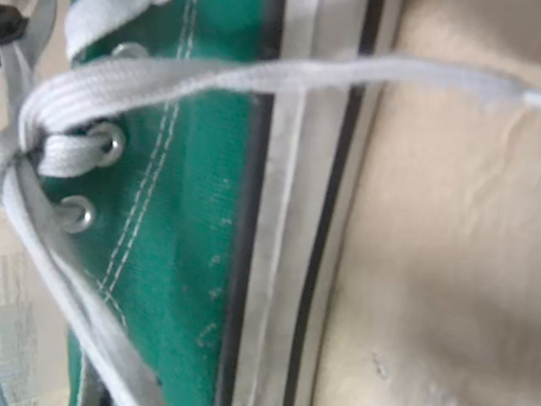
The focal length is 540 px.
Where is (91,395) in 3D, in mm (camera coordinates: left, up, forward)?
(45, -45, 130)

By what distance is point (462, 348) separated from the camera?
9.7 centimetres

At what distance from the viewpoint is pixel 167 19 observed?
0.351ft

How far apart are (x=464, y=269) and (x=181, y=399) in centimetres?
6.1

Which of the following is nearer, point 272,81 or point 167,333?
point 272,81

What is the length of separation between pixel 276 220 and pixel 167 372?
0.041m

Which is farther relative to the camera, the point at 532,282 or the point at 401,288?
the point at 401,288

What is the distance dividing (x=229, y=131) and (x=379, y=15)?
31 mm

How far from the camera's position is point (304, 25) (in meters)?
0.090

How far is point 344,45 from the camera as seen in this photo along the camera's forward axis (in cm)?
9.3

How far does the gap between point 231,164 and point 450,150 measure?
3.7 centimetres

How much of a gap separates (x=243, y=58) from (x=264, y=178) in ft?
0.065

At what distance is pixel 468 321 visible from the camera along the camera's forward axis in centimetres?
9.5

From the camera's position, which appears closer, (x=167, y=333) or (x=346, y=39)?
(x=346, y=39)

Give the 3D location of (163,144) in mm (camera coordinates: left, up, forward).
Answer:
(22, 11, 110)

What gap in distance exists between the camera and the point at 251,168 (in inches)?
3.81

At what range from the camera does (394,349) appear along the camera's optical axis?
0.109 m

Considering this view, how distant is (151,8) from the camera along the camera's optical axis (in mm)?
109

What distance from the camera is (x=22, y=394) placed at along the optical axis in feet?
1.545

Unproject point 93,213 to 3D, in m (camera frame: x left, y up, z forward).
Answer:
(0.041, -0.002, 0.119)
